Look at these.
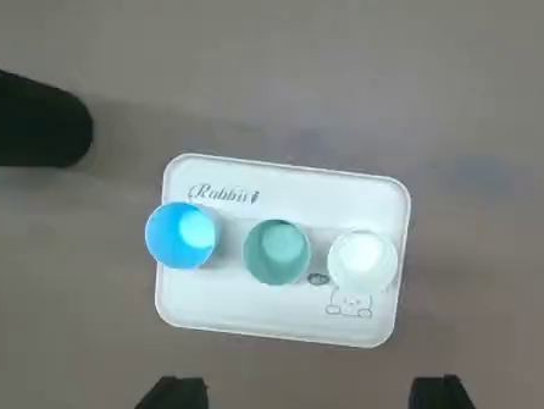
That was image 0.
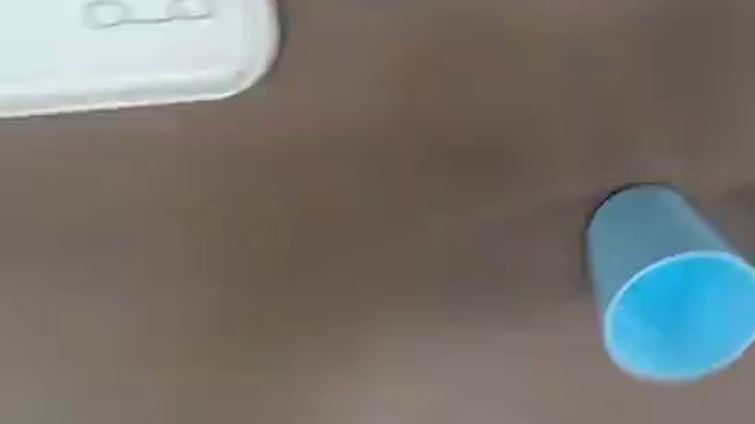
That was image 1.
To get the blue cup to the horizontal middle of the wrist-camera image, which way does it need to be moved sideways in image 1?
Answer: Left
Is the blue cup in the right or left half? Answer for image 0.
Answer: Left
